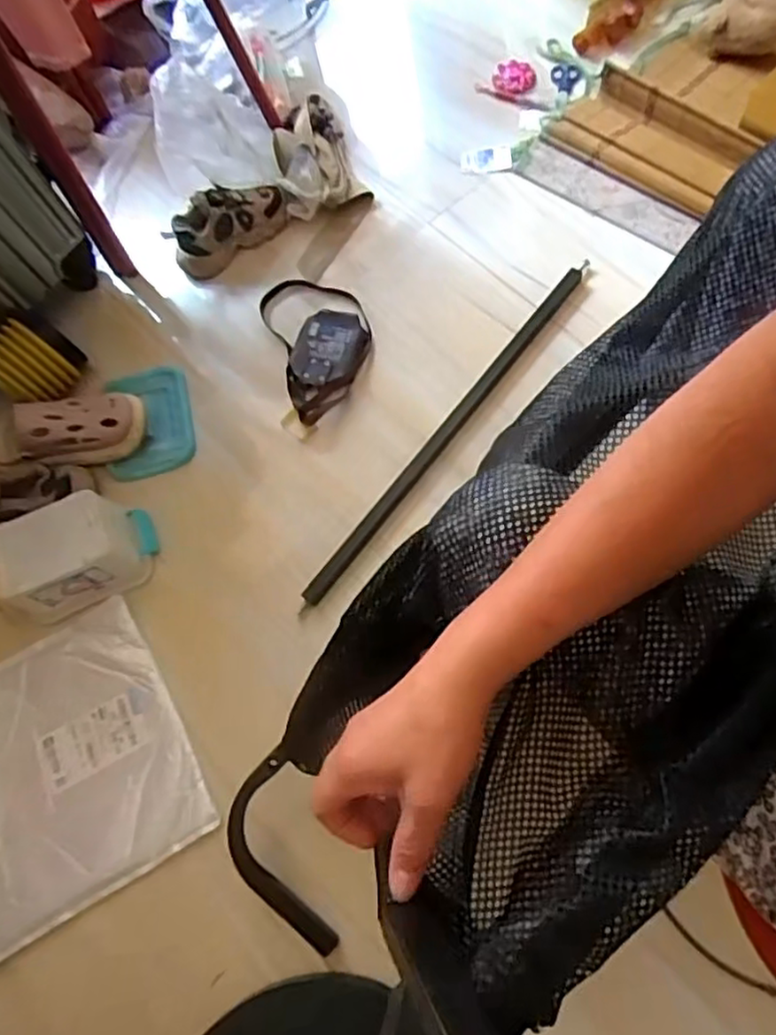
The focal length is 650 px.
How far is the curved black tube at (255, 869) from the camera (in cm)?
73.9
